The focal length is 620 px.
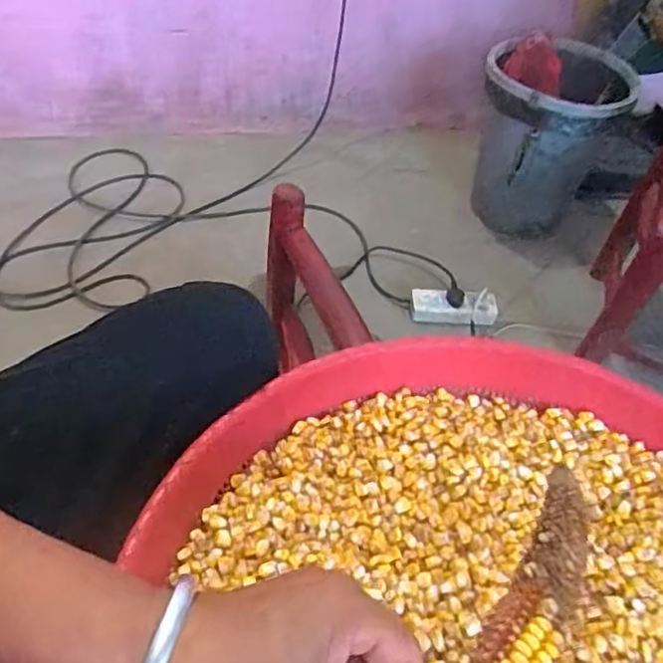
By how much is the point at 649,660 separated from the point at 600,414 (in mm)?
183

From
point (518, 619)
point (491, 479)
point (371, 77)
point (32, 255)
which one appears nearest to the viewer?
point (518, 619)

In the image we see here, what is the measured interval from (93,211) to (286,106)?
490 mm

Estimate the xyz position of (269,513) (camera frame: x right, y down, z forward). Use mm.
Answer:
(-42, 124, 427)

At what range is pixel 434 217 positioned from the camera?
1.356 metres

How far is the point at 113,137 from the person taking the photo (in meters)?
1.398

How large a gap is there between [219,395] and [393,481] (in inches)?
5.50

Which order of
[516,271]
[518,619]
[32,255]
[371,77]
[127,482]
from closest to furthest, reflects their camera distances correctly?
[518,619] → [127,482] → [32,255] → [516,271] → [371,77]

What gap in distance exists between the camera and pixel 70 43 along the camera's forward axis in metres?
1.263

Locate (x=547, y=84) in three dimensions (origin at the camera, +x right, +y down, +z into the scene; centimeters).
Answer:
(41.0, -47.1, 118.9)

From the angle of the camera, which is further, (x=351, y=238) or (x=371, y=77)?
(x=371, y=77)

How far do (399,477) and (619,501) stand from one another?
6.44 inches

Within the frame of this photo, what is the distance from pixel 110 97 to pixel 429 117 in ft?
2.399

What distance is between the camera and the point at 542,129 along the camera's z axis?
110.9 centimetres

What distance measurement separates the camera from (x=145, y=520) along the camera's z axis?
38.0 cm

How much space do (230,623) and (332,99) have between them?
137.5 centimetres

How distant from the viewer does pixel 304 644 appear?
0.786ft

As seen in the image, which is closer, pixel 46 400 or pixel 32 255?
pixel 46 400

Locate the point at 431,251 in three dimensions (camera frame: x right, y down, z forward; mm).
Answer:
(214, -171, 1335)

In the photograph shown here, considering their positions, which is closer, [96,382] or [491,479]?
[96,382]

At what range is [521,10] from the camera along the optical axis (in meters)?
1.379

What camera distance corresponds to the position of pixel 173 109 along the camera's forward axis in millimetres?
1388

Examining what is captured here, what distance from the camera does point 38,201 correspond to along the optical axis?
1.255m
